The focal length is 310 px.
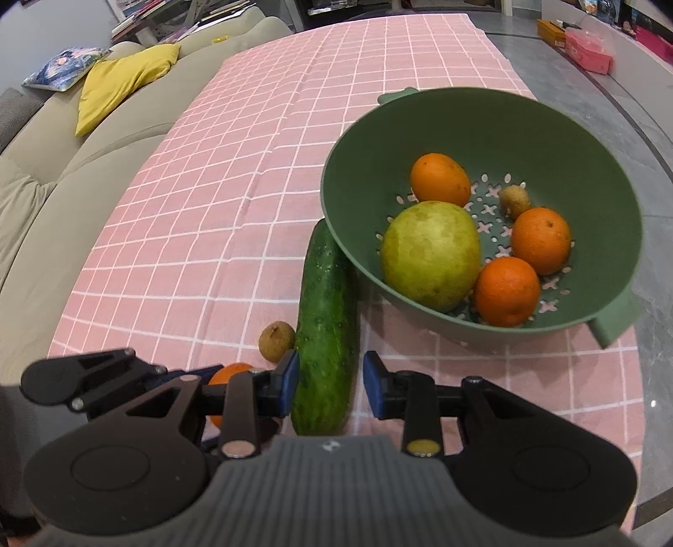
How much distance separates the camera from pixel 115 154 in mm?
574

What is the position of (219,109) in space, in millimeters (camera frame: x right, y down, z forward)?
(-204, -314, 481)

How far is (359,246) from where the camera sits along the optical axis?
18.9 cm

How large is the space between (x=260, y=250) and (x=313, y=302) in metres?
0.101

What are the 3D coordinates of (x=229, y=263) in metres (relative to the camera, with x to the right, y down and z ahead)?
(-0.094, -0.018, 0.275)

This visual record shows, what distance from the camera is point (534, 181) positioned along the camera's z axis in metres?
0.213

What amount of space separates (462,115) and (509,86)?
0.734 ft

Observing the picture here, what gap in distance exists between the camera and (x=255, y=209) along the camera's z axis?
30.1 centimetres

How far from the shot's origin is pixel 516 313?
0.522 feet

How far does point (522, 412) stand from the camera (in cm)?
6.7

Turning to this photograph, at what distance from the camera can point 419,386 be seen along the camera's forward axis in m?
0.088

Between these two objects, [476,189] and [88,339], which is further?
[88,339]

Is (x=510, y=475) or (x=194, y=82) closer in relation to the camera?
(x=510, y=475)

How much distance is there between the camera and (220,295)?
0.260m

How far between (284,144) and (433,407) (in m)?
0.347

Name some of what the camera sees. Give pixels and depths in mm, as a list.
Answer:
- green bowl (505, 110): 192 mm
- large green fruit (431, 255): 162 mm

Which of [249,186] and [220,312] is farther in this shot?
[249,186]

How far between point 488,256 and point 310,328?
140 mm
